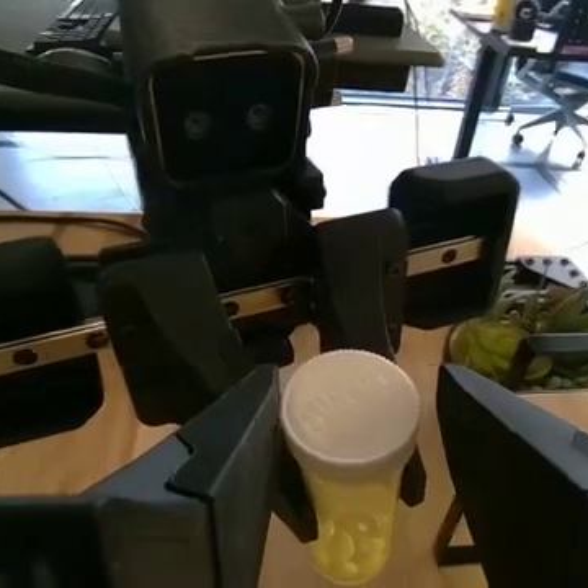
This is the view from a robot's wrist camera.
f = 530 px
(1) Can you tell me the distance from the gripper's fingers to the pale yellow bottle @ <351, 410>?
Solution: roughly 0.6 inches
